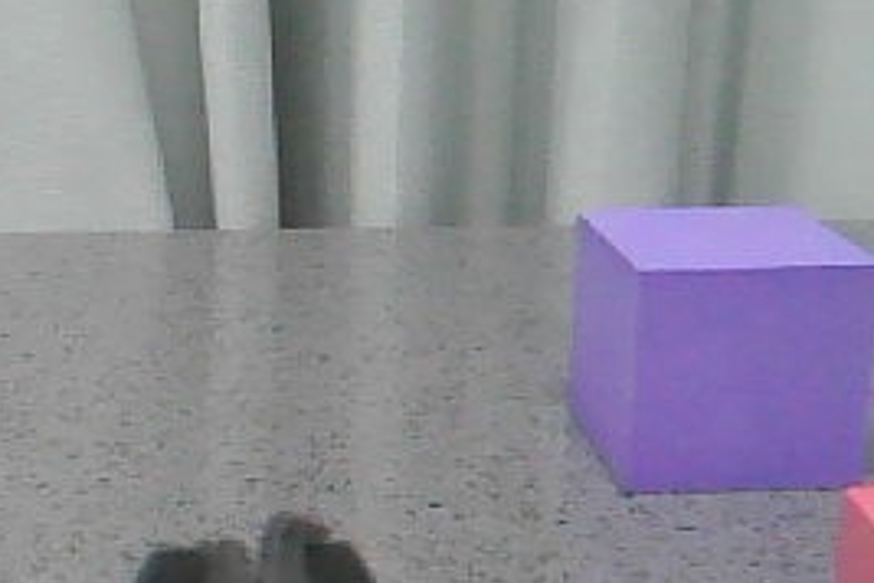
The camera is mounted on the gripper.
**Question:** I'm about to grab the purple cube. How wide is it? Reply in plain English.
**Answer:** That'd be about 7.9 cm.

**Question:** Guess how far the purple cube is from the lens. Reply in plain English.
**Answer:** Maybe 39.8 cm.

